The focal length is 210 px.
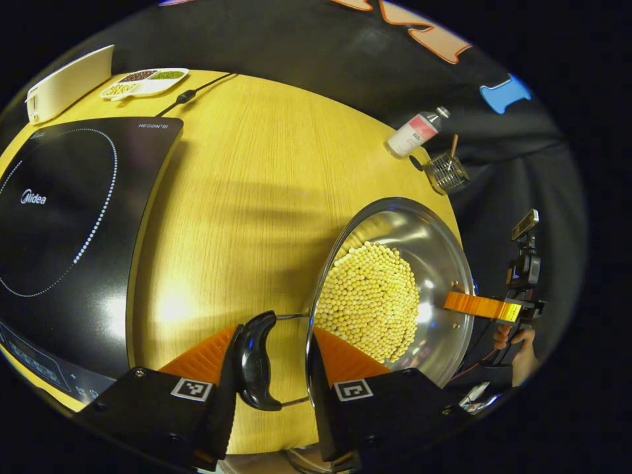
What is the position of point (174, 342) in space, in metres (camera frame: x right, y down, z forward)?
(-0.123, 0.110, 0.136)

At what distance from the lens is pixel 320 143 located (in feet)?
1.044

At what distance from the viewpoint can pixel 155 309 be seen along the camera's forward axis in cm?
13.8

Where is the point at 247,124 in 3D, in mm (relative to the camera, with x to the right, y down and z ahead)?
(-92, -193, 260)

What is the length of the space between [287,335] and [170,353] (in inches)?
4.67

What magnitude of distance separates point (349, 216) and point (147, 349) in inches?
11.91

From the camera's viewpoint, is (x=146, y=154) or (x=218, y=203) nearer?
(x=146, y=154)

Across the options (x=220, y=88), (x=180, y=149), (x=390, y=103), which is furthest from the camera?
(x=390, y=103)

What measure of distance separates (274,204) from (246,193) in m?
0.036

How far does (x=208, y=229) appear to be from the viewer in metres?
0.190

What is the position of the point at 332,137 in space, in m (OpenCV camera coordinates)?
(0.037, -0.202, 0.341)

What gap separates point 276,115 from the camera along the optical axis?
11.64 inches

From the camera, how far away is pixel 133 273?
0.350ft

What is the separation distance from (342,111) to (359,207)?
0.292 meters

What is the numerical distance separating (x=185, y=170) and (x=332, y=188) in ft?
0.640

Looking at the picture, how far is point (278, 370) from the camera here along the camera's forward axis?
175mm

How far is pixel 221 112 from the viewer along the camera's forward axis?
0.806ft

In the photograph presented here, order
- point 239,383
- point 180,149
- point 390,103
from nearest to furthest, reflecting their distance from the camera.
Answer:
point 239,383 < point 180,149 < point 390,103

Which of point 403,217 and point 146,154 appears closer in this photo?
point 146,154

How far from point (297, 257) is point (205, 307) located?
0.115m

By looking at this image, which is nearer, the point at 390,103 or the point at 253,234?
the point at 253,234

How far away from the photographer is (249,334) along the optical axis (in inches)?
4.14

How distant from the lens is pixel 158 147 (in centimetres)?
13.5
